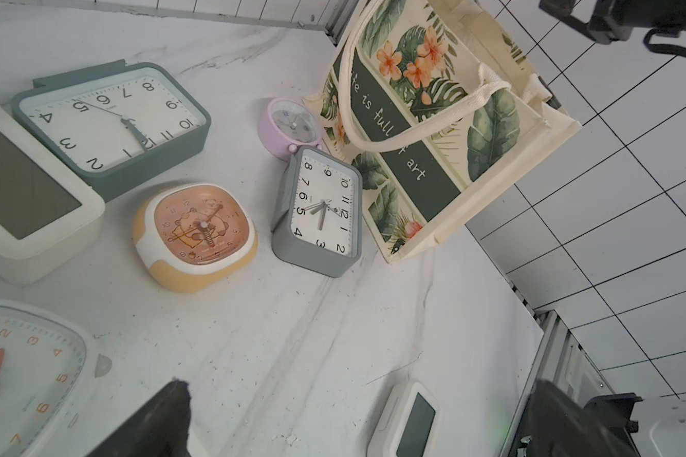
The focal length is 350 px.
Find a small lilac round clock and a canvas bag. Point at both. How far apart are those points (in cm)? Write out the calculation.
Small lilac round clock: pixel (288, 125), depth ≈ 46.4 cm
Canvas bag: pixel (438, 110), depth ≈ 38.8 cm
Gap in the image plane ≈ 18.2 cm
Depth gap = 46.4 − 38.8 = 7.6 cm
Distance = √(gap in the image plane² + depth gap²) = √(18.2² + 7.6²) = 19.7 cm
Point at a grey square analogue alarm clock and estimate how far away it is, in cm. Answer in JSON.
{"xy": [113, 116], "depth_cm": 33.4}
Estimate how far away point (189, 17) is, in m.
0.55
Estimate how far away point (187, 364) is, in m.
0.29
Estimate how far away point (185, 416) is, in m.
0.09
